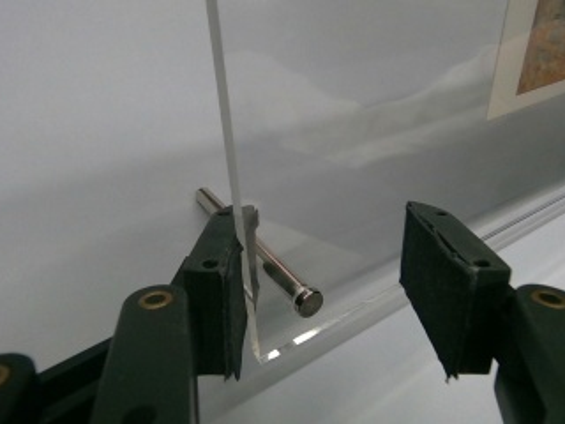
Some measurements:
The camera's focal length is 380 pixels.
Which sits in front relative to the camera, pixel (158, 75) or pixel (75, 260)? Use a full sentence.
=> Of pixel (158, 75) and pixel (75, 260), the one in front from the camera's view is pixel (75, 260).
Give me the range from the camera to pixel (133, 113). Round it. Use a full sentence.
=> The distance from the camera to pixel (133, 113) is 16 centimetres.
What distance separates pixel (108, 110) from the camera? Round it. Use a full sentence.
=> The camera sees pixel (108, 110) at a depth of 16 centimetres.
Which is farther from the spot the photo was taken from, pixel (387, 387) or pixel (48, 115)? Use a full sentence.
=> Comparing how far pixel (387, 387) and pixel (48, 115) are from the camera, the farther is pixel (48, 115).
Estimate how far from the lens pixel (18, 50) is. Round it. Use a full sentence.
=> Pixel (18, 50) has a depth from the camera of 17 centimetres.
